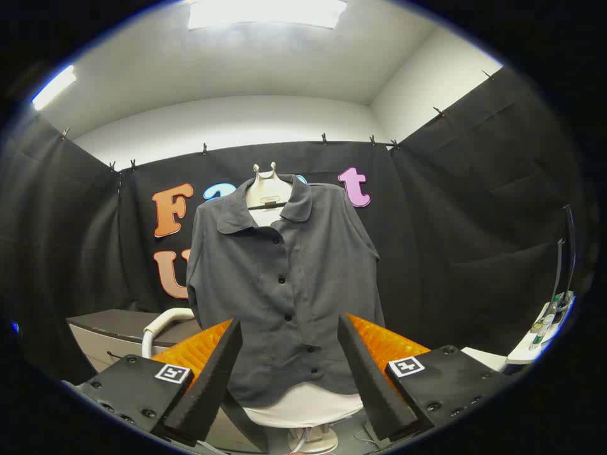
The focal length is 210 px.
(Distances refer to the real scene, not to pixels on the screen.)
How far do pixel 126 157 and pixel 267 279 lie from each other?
1765 millimetres

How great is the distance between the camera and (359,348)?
95 millimetres

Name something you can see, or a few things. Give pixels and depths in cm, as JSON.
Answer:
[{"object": "white curved hose", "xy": [164, 323], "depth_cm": 43.2}, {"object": "pale mannequin torso", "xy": [270, 190], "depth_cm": 54.9}, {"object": "dark grey button-front shirt", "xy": [285, 284], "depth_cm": 43.8}]

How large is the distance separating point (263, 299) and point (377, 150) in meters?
1.50

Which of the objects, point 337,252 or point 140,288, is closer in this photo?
point 337,252

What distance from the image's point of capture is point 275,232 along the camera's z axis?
1.516 ft

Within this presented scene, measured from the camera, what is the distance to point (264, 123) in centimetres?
146.2

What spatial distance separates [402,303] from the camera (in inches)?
44.31

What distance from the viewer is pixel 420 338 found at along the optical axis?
1020mm

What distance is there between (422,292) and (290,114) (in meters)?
1.89

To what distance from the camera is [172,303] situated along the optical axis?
0.97 m

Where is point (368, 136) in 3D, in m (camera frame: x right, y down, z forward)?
(0.599, -0.937, 1.622)

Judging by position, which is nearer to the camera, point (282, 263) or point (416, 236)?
point (282, 263)

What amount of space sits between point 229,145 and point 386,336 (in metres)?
1.55

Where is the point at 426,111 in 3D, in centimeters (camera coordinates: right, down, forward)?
(110.7, -117.3, 128.5)

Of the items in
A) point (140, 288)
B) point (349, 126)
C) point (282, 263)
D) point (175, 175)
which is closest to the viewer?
point (282, 263)

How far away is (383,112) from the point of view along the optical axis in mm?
1754

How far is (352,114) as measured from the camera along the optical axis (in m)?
1.72
